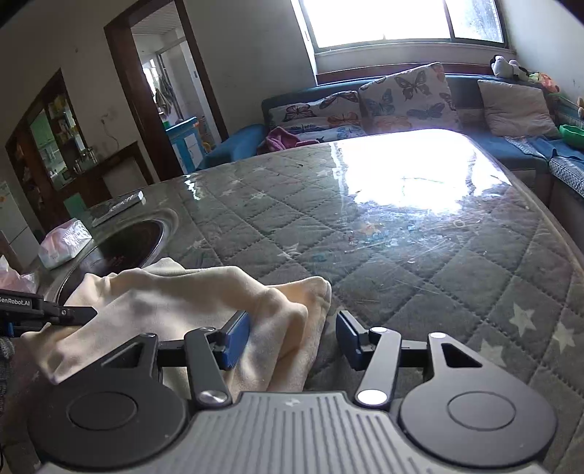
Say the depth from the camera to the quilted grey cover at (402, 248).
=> 0.210 m
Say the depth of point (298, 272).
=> 0.221 m
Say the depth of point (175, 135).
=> 2.746 m
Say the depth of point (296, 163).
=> 0.447 m
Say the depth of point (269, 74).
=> 1.667 m
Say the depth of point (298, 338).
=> 0.144 m
